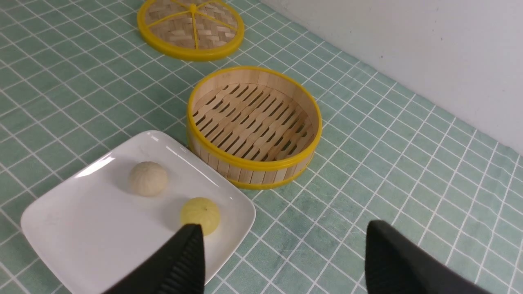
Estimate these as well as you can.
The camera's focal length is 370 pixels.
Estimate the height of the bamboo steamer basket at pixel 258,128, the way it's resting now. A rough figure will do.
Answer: I'd say 7 centimeters.
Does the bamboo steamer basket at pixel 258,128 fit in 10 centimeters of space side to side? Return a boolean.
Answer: False
